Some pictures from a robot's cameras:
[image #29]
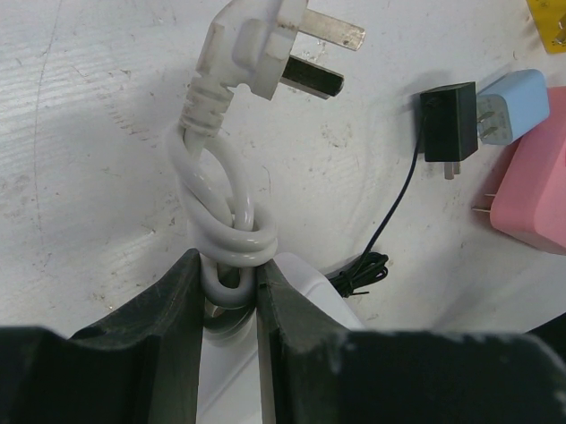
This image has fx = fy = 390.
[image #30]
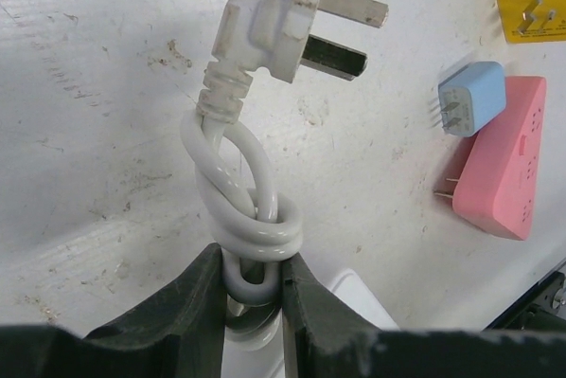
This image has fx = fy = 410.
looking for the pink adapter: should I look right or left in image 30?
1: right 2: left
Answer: 1
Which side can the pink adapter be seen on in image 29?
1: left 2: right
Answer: 2
